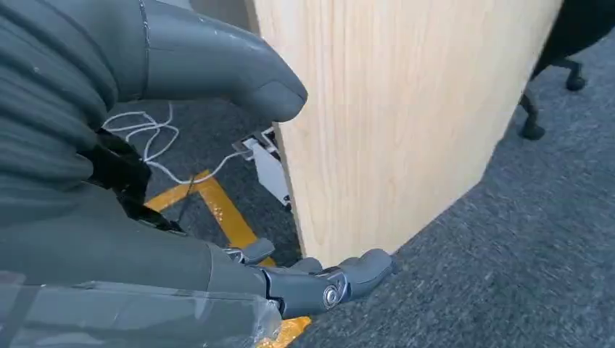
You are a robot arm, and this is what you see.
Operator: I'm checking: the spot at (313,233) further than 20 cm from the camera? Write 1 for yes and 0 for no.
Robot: 1
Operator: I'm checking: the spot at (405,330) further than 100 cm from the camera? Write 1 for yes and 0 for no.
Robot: 0
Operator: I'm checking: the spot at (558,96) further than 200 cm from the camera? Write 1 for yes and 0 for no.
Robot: 0
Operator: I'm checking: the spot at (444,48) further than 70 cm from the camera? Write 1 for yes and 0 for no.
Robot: 0
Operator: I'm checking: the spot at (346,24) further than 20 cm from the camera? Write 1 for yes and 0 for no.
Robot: 1
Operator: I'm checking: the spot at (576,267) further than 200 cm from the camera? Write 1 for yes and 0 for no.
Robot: 0
